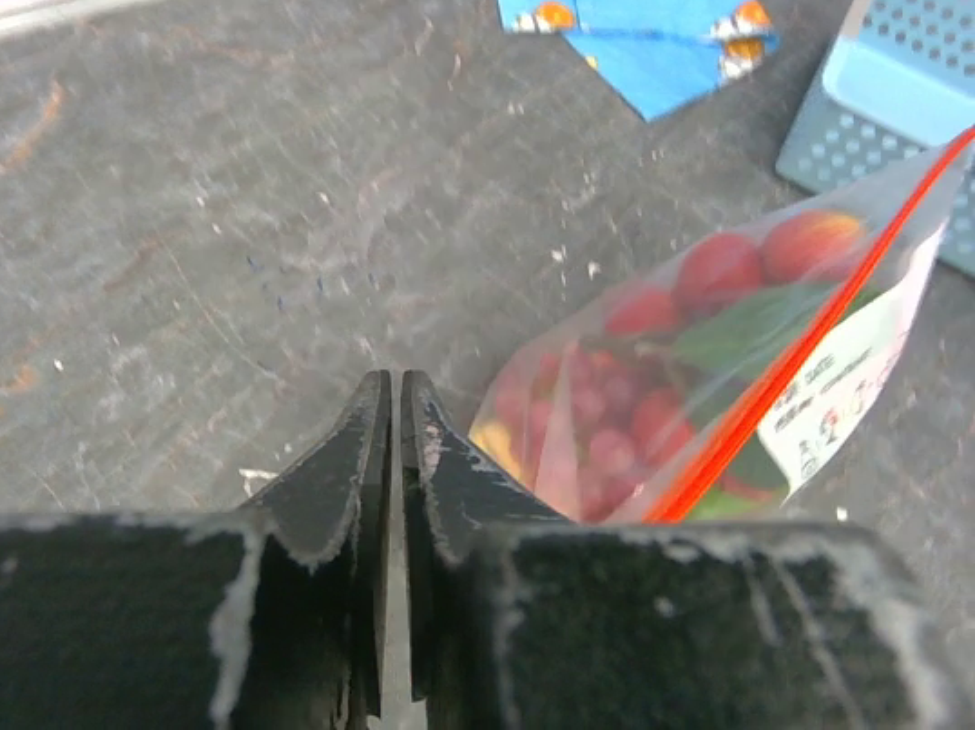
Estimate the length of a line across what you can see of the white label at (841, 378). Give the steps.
Real span ≈ 9.3 cm
Edges: (779, 464), (936, 250)
Span in pixels = √((936 - 779)² + (464 - 250)²) = 265 px
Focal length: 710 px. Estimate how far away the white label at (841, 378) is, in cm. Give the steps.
Distance = focal length × real span / span in pixels = 710 × 9.3 / 265 = 24.9 cm
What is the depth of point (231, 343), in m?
0.413
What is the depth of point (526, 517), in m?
0.077
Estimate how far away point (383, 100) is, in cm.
51.6
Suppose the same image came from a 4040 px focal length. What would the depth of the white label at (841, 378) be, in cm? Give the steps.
Distance = focal length × real span / span in pixels = 4040 × 9.3 / 265 = 141.8 cm
